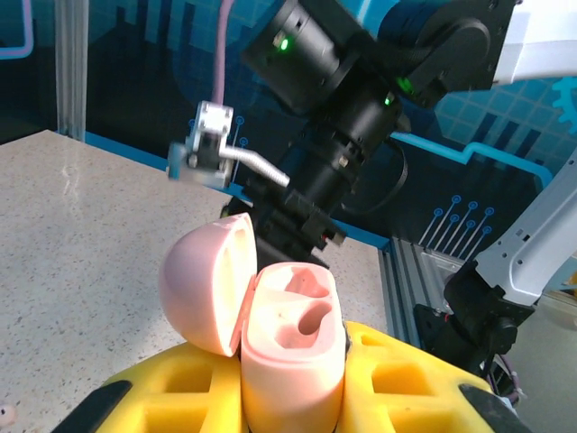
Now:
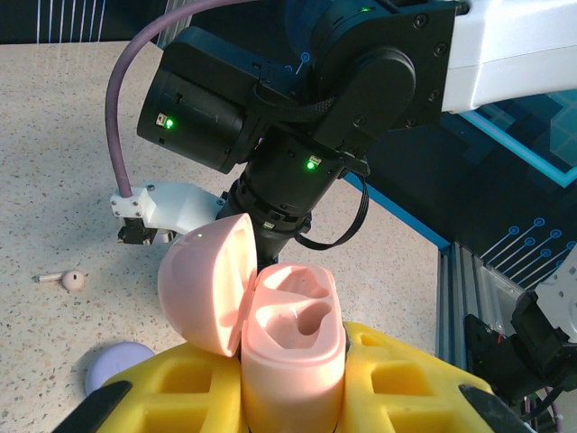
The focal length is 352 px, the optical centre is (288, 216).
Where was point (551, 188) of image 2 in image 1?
[455, 168]
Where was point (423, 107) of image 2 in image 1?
moved
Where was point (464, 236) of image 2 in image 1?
[400, 229]
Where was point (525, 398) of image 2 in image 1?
[480, 367]
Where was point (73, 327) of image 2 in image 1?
out of view
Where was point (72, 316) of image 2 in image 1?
out of view
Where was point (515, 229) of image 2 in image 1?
[439, 211]
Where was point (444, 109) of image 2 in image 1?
moved
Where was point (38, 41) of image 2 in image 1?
out of view
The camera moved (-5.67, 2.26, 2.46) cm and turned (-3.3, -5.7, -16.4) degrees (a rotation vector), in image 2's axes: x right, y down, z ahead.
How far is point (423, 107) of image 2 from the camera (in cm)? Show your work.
In image 1: it moved, so can't triangulate
Depth ≈ 18.5 cm
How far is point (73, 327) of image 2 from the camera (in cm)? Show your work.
In image 1: out of view, so can't triangulate
Depth ≈ 26.7 cm
